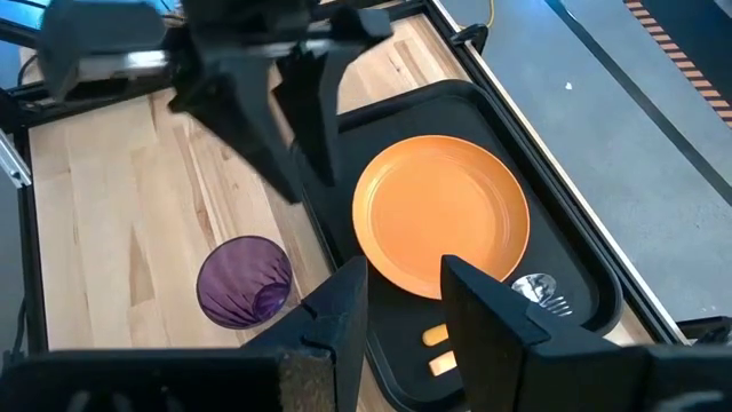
From fingertips to the tan handle seen at (436, 335), what's the distance? Roughly is fine. Answer in a sentence. The tan handle seen at (436, 335) sits 41 centimetres from the gripper's fingertips.
